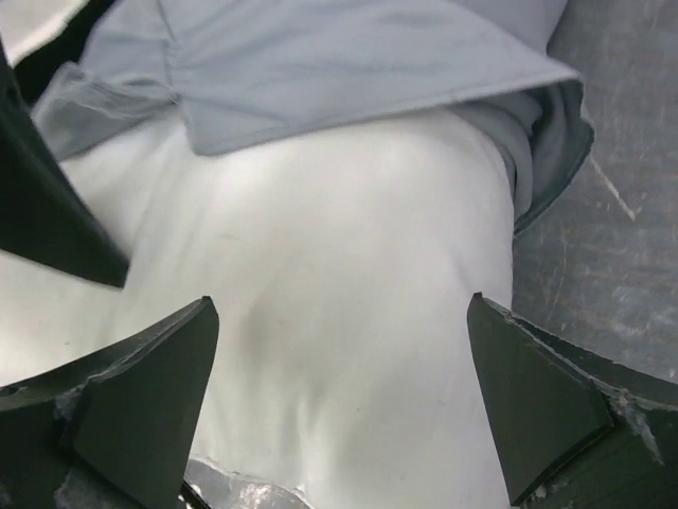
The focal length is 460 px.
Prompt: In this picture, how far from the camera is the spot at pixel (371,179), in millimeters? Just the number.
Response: 208

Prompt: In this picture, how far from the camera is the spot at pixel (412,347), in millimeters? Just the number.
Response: 181

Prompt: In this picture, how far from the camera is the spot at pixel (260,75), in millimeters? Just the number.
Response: 231

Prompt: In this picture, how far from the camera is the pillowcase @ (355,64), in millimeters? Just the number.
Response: 222

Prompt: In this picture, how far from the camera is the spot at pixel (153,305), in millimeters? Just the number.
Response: 199

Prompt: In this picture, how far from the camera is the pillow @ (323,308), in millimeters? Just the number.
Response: 190

